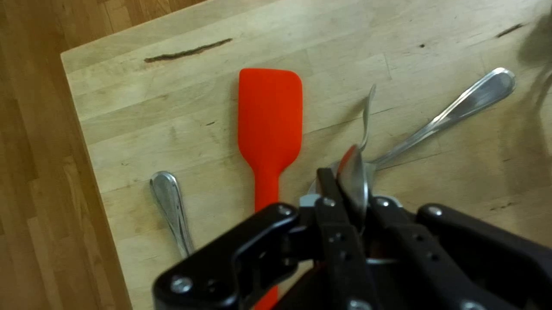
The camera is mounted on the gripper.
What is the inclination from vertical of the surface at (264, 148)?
89°
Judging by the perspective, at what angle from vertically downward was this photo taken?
7°
